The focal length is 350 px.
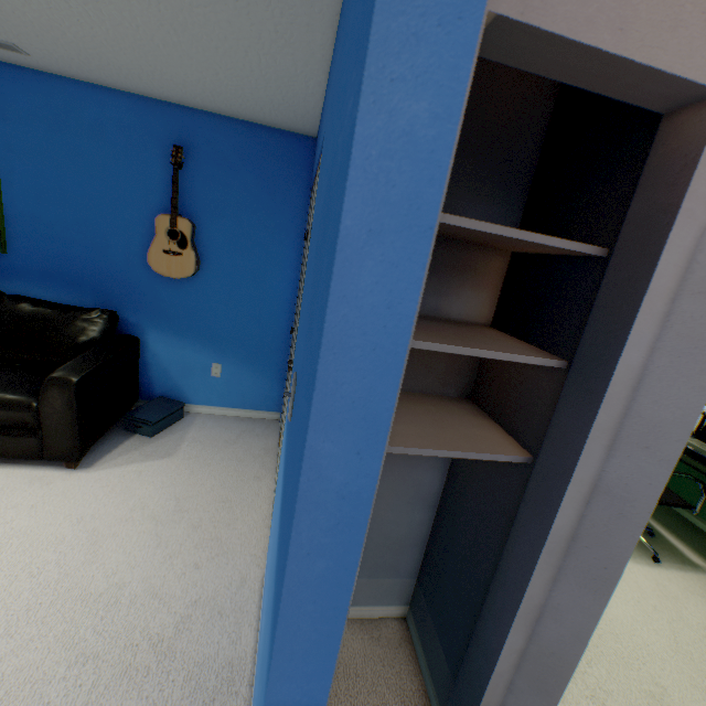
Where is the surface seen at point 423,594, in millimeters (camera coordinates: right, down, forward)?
(325, 1118, 1637)

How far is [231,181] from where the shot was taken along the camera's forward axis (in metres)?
2.81

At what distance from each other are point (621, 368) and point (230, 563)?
2.01m

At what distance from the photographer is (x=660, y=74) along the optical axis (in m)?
0.63

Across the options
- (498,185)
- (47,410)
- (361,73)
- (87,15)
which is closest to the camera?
(361,73)

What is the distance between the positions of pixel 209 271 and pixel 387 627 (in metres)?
2.76

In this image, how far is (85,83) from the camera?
2494mm

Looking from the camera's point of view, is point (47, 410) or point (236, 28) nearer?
point (236, 28)

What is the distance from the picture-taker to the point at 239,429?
3189mm

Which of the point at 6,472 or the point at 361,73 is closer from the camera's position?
the point at 361,73

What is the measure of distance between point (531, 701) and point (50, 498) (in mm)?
2563

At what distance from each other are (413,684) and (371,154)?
1989mm

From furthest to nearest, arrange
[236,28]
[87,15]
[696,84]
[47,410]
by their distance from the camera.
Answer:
[47,410] → [87,15] → [236,28] → [696,84]

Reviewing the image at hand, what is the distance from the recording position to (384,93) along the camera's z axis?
396 mm

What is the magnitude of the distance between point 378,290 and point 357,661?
71.1 inches

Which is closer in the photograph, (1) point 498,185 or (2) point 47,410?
(1) point 498,185

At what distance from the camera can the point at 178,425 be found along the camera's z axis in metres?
3.08

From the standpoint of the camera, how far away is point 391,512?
1.58m

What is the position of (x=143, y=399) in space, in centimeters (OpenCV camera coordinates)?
(-191, 43, 323)

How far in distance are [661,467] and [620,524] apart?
178 mm

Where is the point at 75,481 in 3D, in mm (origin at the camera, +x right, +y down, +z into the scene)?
(-1774, 822, 2258)

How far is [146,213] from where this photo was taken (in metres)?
2.79

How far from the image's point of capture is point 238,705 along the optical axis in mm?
1338
